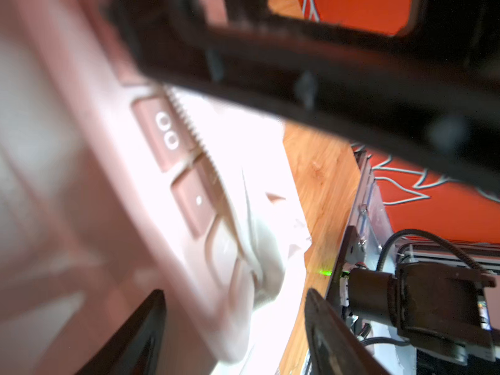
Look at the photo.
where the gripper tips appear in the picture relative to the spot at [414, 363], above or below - Above.
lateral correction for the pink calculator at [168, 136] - 0.02m to the left.
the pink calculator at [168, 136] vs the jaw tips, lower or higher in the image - Higher.
